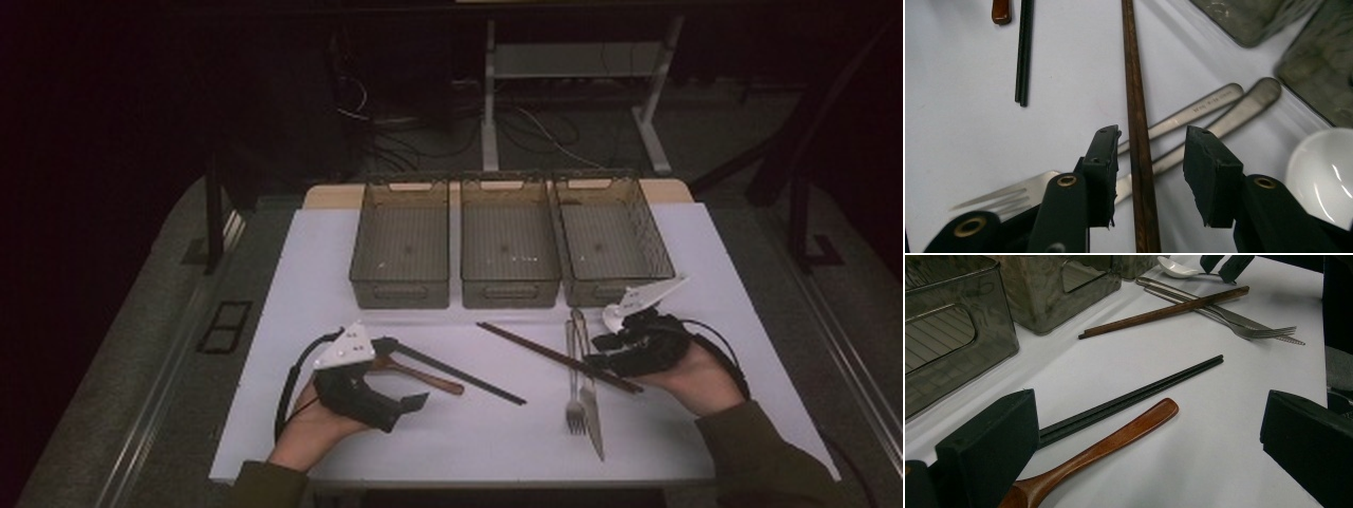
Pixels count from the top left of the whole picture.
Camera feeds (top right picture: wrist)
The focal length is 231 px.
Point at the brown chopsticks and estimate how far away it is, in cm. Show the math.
Pixel: (1138, 115)
Edges: (1127, 127), (1148, 125)
Size in the image = √((1148 − 1127)² + (127 − 125)²) = 21 px
Real size ≈ 1.3 cm
Distance from the camera = focal length × real size ÷ size in the image = 231 × 1.3 ÷ 21 = 14.3 cm
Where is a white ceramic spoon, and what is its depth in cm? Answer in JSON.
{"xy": [1322, 174], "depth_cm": 12.3}
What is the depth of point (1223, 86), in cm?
15.8
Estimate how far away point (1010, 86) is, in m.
0.182
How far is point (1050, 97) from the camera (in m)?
0.174
